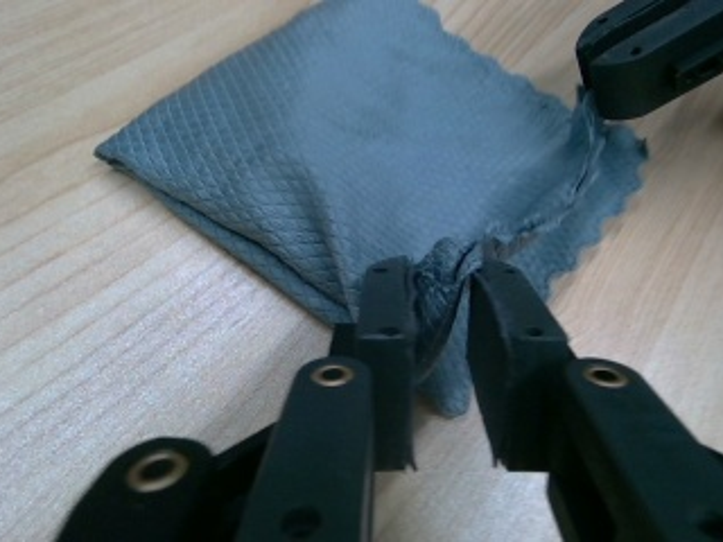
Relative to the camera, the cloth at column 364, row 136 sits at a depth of 147 mm.
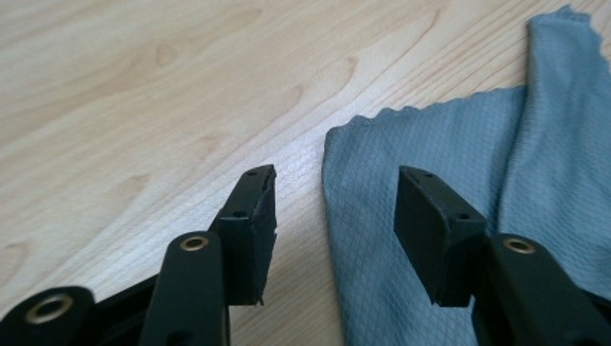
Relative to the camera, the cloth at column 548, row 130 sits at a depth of 151 mm.
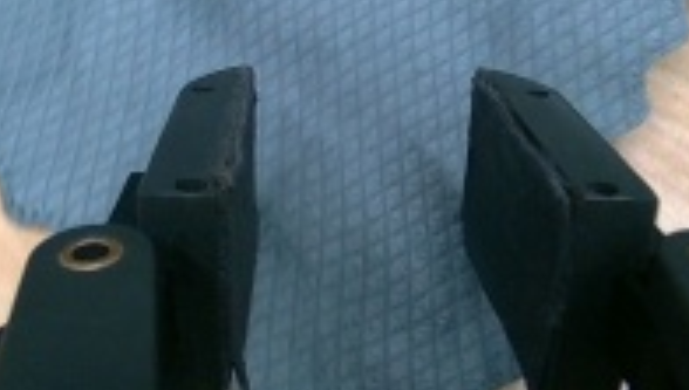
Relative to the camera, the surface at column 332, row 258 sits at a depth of 95 mm.
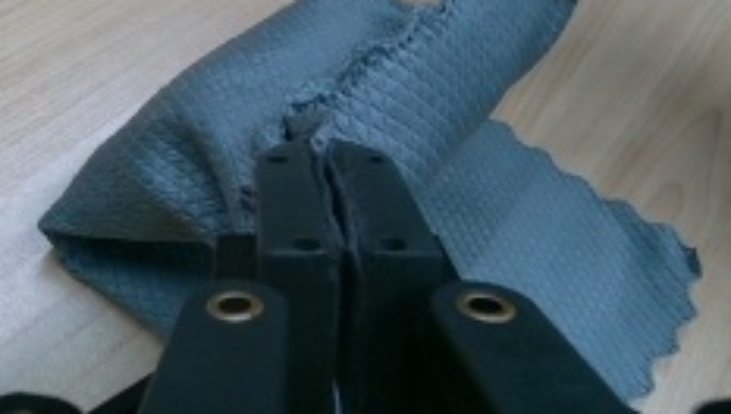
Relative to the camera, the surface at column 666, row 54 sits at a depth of 278 mm.
